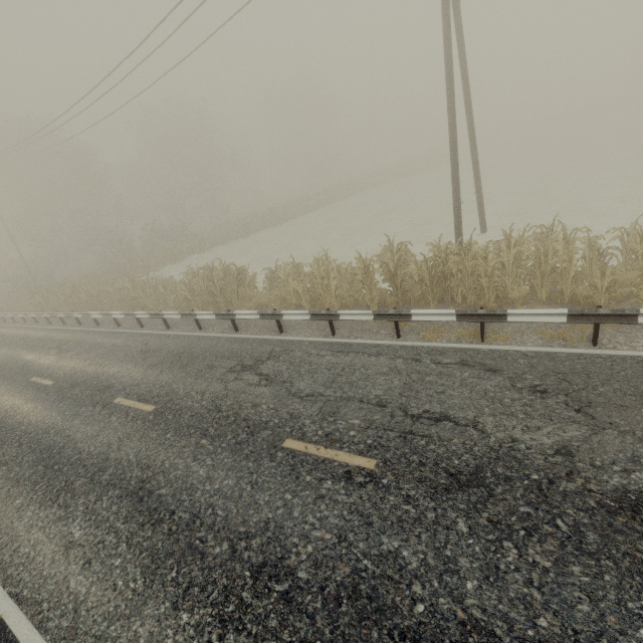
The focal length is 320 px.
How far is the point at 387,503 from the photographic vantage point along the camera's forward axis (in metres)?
4.43

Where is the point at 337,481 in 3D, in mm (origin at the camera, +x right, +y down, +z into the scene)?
(239, 2455, 4926)

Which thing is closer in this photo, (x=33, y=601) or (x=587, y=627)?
(x=587, y=627)

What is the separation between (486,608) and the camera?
3.25m

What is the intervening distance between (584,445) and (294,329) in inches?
308

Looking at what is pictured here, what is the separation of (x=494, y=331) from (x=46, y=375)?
1497 centimetres

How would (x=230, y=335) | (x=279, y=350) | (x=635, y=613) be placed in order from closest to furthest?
1. (x=635, y=613)
2. (x=279, y=350)
3. (x=230, y=335)

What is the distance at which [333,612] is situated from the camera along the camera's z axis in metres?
3.55

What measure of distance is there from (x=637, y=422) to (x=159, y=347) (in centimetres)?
1258

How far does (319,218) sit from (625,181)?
77.3 ft

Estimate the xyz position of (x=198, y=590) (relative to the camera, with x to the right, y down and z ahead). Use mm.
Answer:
(-1576, 3442, 4117)

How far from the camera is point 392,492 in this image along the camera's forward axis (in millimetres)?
4551

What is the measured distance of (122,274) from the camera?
26656mm

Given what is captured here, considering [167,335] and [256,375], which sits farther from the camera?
[167,335]

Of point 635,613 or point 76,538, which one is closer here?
point 635,613

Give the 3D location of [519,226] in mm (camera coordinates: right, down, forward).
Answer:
(9861, -4718, 15977)

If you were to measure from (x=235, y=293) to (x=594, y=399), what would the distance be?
42.7ft

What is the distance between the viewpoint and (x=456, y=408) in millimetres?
5621

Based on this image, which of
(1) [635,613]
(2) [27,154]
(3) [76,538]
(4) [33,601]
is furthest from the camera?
(2) [27,154]
